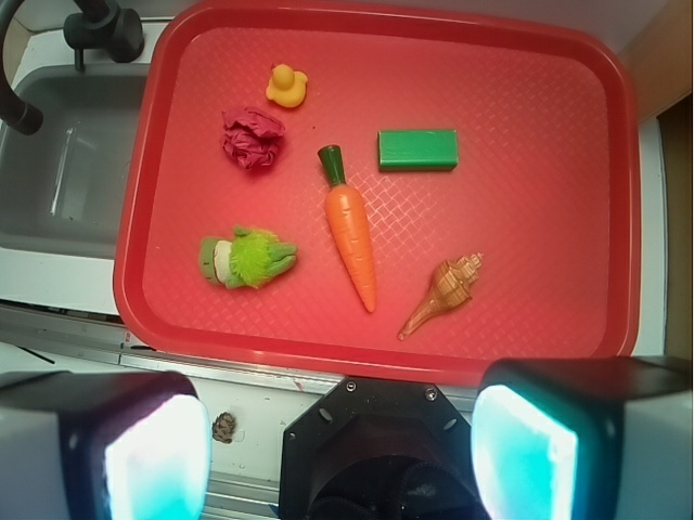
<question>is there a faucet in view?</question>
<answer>Yes, a black one at top left.</answer>
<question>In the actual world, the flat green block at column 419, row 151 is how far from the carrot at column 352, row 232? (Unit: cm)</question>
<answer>Around 8.7 centimetres</answer>
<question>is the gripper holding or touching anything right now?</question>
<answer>No, it's empty.</answer>
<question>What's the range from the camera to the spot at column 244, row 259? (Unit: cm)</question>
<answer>Around 26.3 centimetres</answer>
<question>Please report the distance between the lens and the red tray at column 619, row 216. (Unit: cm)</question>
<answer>Around 28.5 centimetres</answer>
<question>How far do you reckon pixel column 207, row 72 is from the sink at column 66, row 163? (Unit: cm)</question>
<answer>Around 16.5 centimetres</answer>
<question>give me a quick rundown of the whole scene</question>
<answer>A red tray sits next to a grey sink with a black faucet. On the tray are a yellow duck, a crumpled dark pink ball, a green block, a carrot, a spiral shell and a fuzzy green toy. The open gripper is at the bottom of the view, with a small brown object on the white surface below the tray.</answer>
